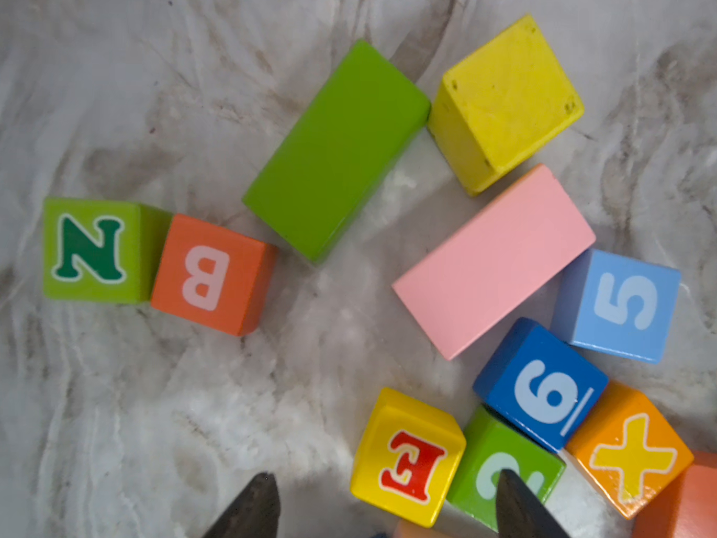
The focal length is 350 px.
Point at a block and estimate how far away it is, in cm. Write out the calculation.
Location: (527, 234)
Edges: (419, 324), (570, 199)
Span in the image = √((570 − 419)² + (324 − 199)²) = 196 px
Physical span ≈ 5.8 cm
Distance = focal length × physical span / span in the image = 350 × 5.8 / 196 = 10.4 cm
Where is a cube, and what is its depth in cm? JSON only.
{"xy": [618, 293], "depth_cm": 10.8}
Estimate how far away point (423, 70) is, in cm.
11.8
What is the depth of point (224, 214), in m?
0.119
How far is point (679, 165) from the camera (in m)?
0.123
